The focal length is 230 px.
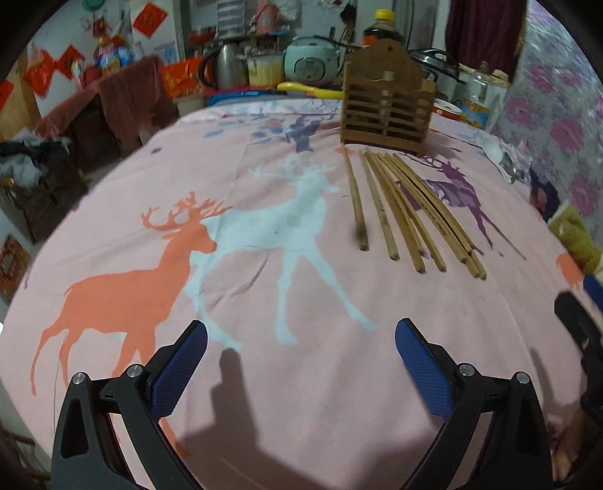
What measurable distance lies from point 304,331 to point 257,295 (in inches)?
1.58

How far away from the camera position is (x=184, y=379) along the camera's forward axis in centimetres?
8.1

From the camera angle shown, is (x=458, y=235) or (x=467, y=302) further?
(x=458, y=235)

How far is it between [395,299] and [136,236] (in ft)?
0.769

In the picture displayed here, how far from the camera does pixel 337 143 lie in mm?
329

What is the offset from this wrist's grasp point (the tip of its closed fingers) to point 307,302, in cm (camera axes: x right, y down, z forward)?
(0.3, -0.5, 1.9)

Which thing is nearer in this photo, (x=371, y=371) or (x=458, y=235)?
(x=371, y=371)

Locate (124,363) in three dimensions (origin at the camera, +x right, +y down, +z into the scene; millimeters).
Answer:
(-118, 70, 108)

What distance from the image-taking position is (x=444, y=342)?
13.0 centimetres

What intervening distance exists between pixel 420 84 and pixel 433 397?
437 mm

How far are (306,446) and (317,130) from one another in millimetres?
413

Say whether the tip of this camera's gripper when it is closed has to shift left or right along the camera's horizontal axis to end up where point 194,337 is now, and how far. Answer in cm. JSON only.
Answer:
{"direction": "left", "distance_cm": 5.1}

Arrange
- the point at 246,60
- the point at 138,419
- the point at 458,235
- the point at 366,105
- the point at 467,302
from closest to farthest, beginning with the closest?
the point at 138,419, the point at 467,302, the point at 458,235, the point at 366,105, the point at 246,60

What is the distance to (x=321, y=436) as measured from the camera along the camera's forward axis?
9.5 cm

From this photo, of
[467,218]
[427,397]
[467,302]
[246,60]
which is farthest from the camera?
[246,60]

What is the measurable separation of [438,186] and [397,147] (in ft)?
0.362

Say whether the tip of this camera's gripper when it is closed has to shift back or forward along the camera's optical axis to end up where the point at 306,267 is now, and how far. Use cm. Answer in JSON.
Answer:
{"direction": "forward", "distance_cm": 3.9}

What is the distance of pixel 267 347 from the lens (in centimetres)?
12.9

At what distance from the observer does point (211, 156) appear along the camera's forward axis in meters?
0.289

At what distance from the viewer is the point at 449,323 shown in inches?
5.48

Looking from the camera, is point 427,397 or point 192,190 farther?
point 192,190

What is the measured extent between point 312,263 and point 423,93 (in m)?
0.319

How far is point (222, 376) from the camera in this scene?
4.50 inches

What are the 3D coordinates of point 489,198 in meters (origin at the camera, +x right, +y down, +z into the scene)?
(0.280, -0.088, 0.257)

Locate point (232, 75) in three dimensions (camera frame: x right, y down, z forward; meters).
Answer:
(-0.293, -0.759, 0.717)

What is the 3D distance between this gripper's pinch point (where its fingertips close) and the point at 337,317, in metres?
0.026

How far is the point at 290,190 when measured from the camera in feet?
0.766
